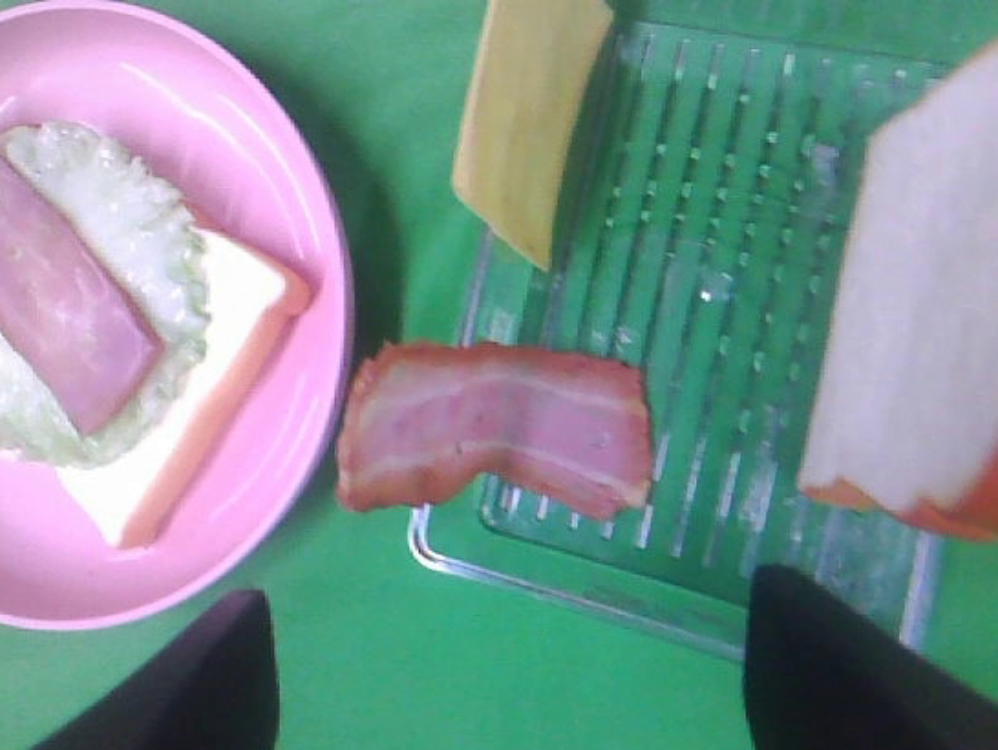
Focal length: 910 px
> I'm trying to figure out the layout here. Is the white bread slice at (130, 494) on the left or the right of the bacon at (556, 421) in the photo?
left
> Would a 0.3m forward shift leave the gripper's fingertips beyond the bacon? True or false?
true
